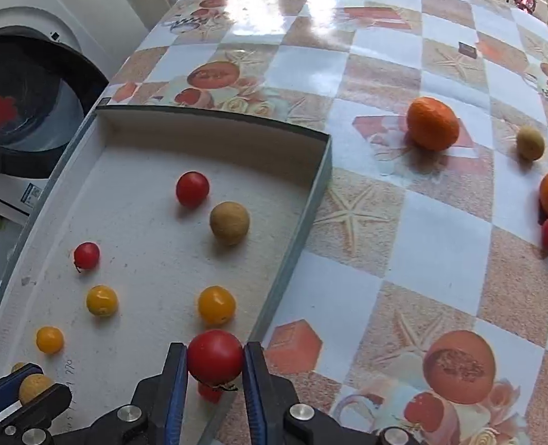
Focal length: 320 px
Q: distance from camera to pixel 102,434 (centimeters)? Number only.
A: 5.6
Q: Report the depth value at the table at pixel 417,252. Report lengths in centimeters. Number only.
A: 17.9
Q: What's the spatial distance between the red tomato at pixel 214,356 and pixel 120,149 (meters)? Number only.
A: 0.222
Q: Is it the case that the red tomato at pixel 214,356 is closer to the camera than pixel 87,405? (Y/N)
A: Y
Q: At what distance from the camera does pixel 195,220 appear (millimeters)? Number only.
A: 209
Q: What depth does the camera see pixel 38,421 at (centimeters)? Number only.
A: 10.6
